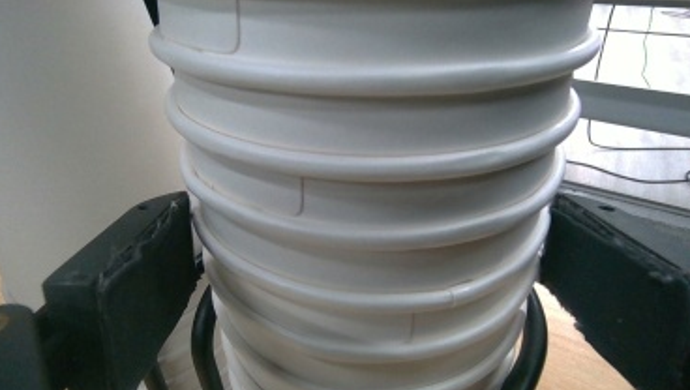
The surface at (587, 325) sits 0.081 meters from the camera.
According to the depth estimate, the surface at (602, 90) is 1.493 meters from the camera.
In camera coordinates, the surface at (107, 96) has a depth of 0.109 meters.
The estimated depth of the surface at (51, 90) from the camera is 0.101 meters.
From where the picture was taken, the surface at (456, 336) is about 0.068 meters away.
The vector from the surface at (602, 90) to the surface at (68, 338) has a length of 1.779 meters.
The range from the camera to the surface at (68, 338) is 0.059 meters.
